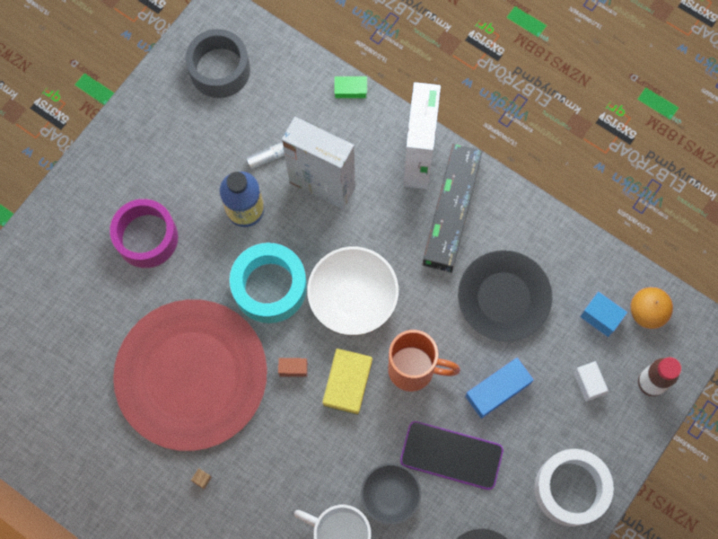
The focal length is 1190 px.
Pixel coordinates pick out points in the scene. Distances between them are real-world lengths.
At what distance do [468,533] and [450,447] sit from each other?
0.13m

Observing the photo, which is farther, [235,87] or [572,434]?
[235,87]

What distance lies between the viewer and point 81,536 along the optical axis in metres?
1.72

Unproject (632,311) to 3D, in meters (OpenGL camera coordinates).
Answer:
(0.409, -0.062, -1.775)

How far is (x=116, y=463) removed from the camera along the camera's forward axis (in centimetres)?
175.1

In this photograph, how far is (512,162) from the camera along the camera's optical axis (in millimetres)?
2521

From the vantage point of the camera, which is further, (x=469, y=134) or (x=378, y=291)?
(x=469, y=134)

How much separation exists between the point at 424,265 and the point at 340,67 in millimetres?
360

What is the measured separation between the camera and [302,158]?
68.00 inches

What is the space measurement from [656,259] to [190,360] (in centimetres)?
111.0

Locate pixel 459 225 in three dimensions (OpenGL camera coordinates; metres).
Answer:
(0.154, 0.068, -1.810)

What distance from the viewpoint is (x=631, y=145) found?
253.0 centimetres

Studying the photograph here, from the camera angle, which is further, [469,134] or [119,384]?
[469,134]

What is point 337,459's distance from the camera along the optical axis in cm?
175.0

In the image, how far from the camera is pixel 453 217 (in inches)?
71.40

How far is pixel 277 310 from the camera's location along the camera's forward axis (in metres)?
1.76

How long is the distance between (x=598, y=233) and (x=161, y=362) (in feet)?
2.29
